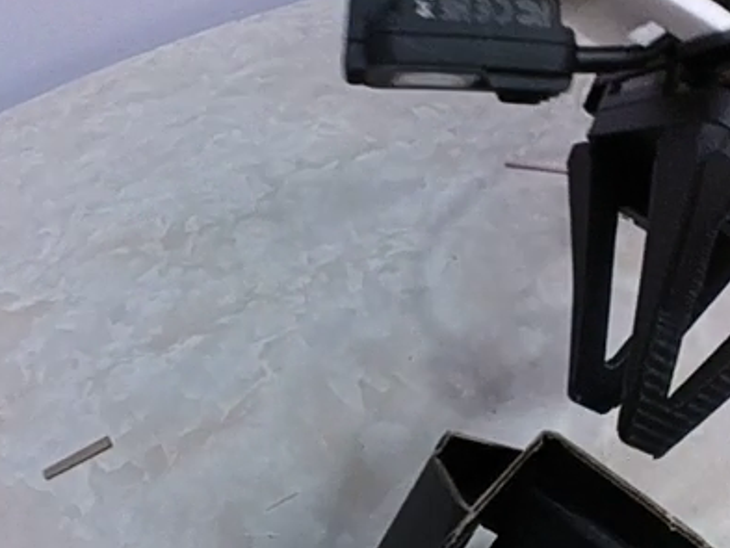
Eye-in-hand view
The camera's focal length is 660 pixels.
### So how far away from us is the spot at pixel (x=112, y=331) in this picture? Use meters.
The camera is 0.273 m from the spot at pixel (x=112, y=331).

### Give the depth of the spot at pixel (x=526, y=43) relative to the camera. Use meters.
It's about 0.138 m away.

### Range to the spot at pixel (x=225, y=106)? Use meters.
I'd say 0.397 m.

### Report the point-to-point distance between the spot at pixel (x=225, y=106) and the spot at pixel (x=359, y=231). Use meters.
Estimated: 0.145 m.

### Would you say the spot at pixel (x=519, y=270) lies more than 0.1 m from where the camera is? Return a boolean.
True

### Is it the case that the spot at pixel (x=160, y=84) lies farther from the camera than the spot at pixel (x=283, y=0)? Return a boolean.
False

### Estimate the distance from the camera to the spot at pixel (x=359, y=231). Use meters.
Around 0.313 m.

